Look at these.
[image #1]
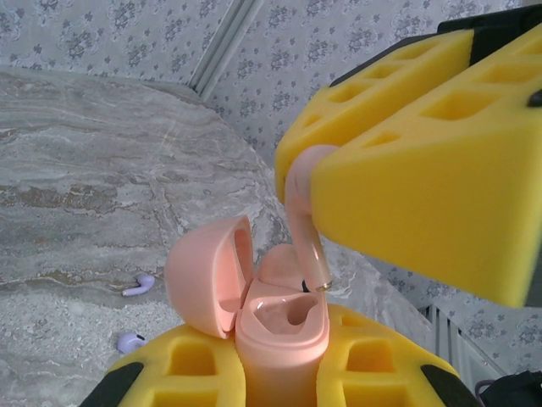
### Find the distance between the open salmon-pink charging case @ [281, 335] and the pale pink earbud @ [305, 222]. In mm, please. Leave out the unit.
24

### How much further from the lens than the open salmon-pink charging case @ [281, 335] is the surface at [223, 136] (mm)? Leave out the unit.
601

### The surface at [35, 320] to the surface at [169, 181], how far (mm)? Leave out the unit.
250

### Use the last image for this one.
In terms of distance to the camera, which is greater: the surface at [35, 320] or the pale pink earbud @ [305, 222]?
surface at [35, 320]

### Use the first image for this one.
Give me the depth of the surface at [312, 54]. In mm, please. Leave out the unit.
693

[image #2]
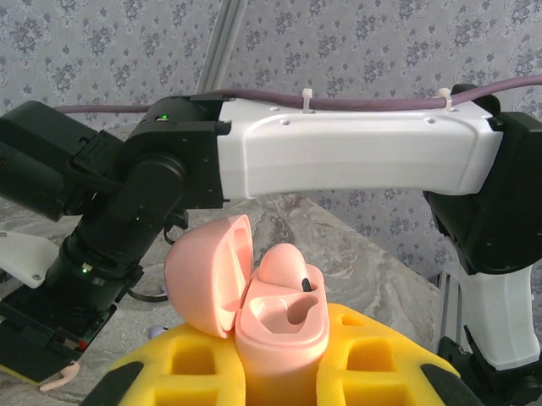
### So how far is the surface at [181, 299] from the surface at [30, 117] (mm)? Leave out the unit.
214

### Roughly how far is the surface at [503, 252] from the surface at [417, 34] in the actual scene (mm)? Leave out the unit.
535

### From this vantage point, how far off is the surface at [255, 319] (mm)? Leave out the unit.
70

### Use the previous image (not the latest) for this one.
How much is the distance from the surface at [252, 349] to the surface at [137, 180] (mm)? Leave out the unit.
409

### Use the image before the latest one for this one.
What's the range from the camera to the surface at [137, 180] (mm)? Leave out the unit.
429

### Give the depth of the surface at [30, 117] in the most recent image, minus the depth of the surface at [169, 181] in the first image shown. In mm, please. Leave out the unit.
-254

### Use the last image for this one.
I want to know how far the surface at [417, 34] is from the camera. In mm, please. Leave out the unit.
628

